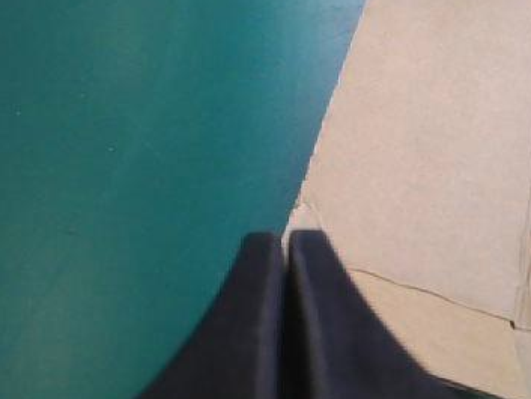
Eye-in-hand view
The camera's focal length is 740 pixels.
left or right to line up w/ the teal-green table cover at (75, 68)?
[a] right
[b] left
b

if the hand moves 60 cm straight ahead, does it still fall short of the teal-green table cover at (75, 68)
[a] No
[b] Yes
a

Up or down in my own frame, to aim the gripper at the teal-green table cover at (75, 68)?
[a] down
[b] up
a

